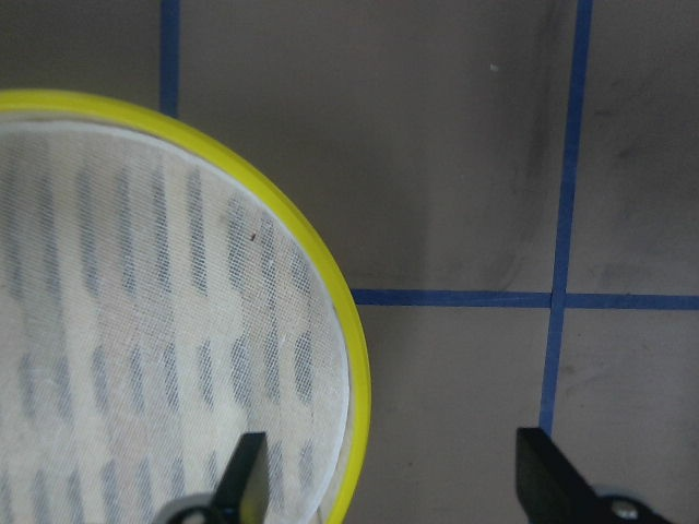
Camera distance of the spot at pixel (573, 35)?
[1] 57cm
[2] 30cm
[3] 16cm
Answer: [2] 30cm
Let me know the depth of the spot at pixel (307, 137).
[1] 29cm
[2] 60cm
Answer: [1] 29cm
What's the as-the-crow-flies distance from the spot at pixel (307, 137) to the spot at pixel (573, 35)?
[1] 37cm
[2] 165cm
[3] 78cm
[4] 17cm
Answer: [4] 17cm
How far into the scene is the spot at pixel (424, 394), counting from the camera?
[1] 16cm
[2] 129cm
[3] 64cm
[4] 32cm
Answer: [4] 32cm
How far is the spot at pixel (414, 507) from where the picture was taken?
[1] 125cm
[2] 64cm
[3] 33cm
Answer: [3] 33cm
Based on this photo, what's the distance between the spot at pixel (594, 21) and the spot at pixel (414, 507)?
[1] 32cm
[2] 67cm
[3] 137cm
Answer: [1] 32cm
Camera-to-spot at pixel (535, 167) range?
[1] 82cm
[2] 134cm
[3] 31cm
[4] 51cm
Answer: [3] 31cm
